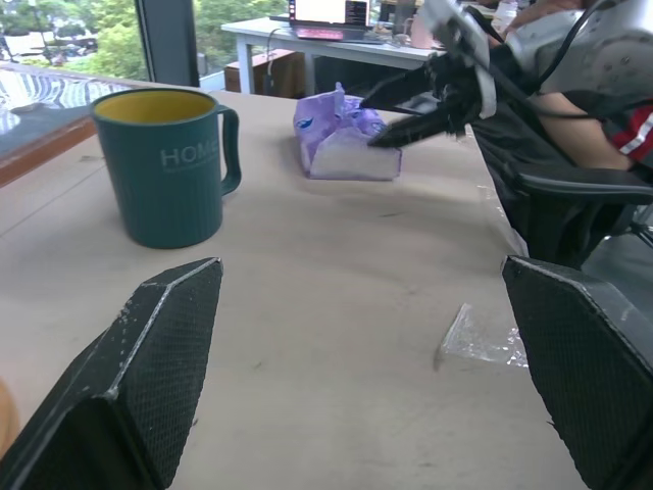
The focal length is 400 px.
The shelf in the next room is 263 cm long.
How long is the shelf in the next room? The shelf in the next room is 263 cm long.
Nearer to camera: the surface at (151, 155), or the surface at (407, 142)? the surface at (151, 155)
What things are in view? A green mug, a purple and white package, clear plastic scraps, a robot arm, gripper fingers, a chair, part of a person and a laptop on a table by a window are in view.
Is the surface at (354, 163) more than 61 centimeters from where the picture was taken? (Y/N) N
Relative to the camera, is the surface at (620, 394) nearer than the tissue pack at (343, 134)? (Y/N) Y
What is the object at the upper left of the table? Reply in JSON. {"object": "mug"}
Is the surface at (368, 160) nearer the camera than the surface at (208, 164) is? (Y/N) N
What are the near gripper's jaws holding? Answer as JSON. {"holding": null}
